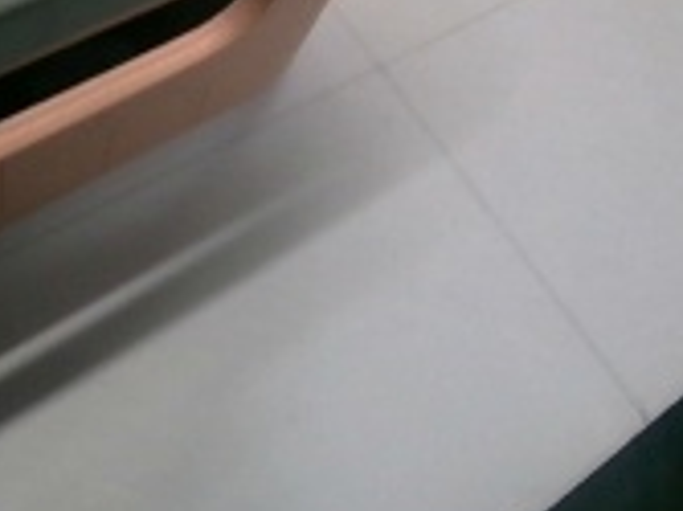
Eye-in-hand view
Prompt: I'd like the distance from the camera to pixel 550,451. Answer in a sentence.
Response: Seen from the camera, pixel 550,451 lies at a depth of 20.3cm.

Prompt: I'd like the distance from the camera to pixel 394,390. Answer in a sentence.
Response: Seen from the camera, pixel 394,390 lies at a depth of 19.7cm.

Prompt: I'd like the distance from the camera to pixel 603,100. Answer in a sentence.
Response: Seen from the camera, pixel 603,100 lies at a depth of 24.7cm.

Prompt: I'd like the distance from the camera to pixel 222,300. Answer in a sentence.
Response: Seen from the camera, pixel 222,300 lies at a depth of 19.3cm.

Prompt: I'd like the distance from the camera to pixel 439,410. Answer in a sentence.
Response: Seen from the camera, pixel 439,410 lies at a depth of 19.8cm.

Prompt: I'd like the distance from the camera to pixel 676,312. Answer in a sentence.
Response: Seen from the camera, pixel 676,312 lies at a depth of 22.8cm.

